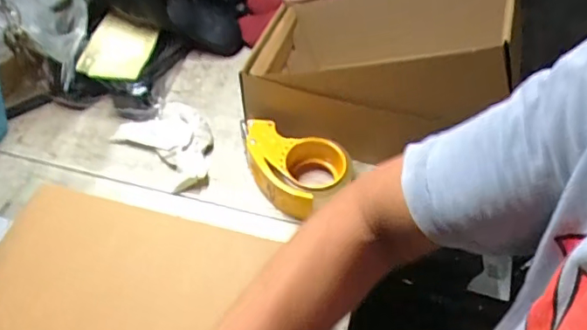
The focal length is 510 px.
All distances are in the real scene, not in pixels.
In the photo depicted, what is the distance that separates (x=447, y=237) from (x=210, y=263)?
26.5 centimetres

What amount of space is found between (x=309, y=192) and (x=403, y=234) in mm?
285

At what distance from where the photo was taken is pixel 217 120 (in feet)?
2.487

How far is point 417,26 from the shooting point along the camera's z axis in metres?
0.786

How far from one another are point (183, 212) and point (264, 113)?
17.2 centimetres

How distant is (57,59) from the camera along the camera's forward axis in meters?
0.704

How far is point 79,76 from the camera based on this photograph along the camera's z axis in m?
0.744

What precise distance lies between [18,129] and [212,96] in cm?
28.3

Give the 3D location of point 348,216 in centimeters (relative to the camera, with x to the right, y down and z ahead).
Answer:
(3.6, 3.4, 33.7)

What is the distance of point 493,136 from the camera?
268 mm

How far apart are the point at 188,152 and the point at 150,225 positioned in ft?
0.652

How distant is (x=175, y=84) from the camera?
797 millimetres

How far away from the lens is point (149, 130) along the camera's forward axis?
74.1 cm

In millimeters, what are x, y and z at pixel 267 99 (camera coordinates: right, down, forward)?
(-34, -85, 671)

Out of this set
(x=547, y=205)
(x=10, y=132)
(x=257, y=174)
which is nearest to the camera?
(x=547, y=205)

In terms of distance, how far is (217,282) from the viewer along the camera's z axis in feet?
1.579

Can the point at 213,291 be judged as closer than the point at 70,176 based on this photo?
Yes

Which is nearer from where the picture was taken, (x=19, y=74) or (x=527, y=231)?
(x=527, y=231)

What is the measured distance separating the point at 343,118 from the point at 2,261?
0.430 metres

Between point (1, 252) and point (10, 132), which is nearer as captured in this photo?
point (1, 252)

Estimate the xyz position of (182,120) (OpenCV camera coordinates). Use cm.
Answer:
(-16.2, -6.4, 74.8)

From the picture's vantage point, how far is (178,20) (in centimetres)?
82.4

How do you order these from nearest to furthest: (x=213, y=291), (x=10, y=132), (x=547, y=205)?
(x=547, y=205) → (x=213, y=291) → (x=10, y=132)
